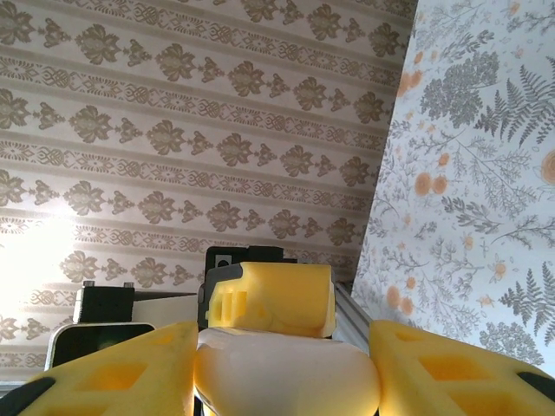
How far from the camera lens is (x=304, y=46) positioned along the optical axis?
0.680 metres

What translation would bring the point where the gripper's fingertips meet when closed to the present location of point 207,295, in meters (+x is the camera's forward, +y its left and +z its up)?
(0.057, 0.033, -0.003)

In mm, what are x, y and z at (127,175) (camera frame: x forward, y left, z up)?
(658, 297, 63)

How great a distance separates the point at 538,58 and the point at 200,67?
0.529 meters

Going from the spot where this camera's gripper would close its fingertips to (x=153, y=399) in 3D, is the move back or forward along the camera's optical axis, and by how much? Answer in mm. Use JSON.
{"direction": "back", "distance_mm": 34}

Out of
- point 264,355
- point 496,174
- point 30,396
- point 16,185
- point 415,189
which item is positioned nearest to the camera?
point 30,396

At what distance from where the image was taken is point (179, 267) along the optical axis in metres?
0.721

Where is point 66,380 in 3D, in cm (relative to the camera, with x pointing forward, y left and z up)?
(6.2, 4.0, -3.2)

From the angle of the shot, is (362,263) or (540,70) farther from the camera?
(362,263)

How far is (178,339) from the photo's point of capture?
79 millimetres

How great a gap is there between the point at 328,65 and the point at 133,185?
46.5 cm

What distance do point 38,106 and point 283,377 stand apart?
0.716 m

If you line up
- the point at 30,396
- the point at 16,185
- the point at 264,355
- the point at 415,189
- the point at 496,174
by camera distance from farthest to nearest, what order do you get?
the point at 16,185, the point at 415,189, the point at 496,174, the point at 264,355, the point at 30,396

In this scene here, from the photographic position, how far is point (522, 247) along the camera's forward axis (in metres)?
0.375

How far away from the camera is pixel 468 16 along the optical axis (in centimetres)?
50.3

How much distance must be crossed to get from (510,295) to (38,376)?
0.447 m

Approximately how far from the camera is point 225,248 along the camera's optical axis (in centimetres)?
18.3

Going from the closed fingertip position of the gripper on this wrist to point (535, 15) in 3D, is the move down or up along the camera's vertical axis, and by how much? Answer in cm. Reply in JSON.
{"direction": "up", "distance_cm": 26.4}

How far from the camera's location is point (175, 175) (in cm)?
67.9

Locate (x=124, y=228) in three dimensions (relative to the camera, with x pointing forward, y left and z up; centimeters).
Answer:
(67.8, 31.3, -4.2)

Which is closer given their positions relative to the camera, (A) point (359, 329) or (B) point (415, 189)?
(B) point (415, 189)

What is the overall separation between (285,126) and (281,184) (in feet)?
0.396

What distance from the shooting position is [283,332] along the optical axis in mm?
111

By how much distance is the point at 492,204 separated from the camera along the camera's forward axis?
42.0 centimetres

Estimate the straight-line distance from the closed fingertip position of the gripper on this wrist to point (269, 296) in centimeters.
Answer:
2.2

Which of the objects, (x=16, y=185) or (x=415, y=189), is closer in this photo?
(x=415, y=189)

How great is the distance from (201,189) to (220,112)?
16.0 centimetres
